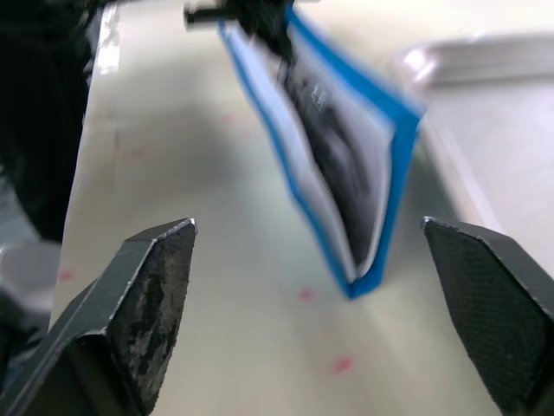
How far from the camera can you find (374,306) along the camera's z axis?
0.150 metres

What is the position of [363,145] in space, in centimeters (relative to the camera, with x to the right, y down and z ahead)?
(3.6, -2.3, 13.8)

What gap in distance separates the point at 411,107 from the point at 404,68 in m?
0.191

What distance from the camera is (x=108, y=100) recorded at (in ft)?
1.110

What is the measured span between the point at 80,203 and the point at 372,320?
203 millimetres

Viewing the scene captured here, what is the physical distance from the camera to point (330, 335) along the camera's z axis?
0.144 metres

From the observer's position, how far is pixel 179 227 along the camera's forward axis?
0.277 ft

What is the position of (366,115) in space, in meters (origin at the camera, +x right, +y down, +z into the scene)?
(0.036, -0.034, 0.132)

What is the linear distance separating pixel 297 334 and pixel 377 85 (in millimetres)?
110

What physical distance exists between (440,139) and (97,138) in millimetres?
270

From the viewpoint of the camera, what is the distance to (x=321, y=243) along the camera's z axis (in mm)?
174

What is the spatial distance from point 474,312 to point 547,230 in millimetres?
131

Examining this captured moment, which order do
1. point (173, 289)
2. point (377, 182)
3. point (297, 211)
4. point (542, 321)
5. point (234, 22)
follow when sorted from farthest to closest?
1. point (234, 22)
2. point (297, 211)
3. point (377, 182)
4. point (173, 289)
5. point (542, 321)

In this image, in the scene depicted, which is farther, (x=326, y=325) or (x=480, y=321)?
(x=326, y=325)

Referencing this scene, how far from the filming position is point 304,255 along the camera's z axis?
0.573 feet

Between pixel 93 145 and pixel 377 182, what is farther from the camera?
pixel 93 145

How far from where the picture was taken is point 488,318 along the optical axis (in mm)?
70

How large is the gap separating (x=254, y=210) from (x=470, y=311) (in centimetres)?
14.0

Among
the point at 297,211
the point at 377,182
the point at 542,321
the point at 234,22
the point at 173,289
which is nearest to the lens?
the point at 542,321

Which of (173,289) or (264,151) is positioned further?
(264,151)

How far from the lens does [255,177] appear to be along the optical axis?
0.738 feet

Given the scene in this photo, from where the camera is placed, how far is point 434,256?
0.312 feet

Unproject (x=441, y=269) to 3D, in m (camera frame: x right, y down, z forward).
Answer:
(0.046, 0.018, 0.091)
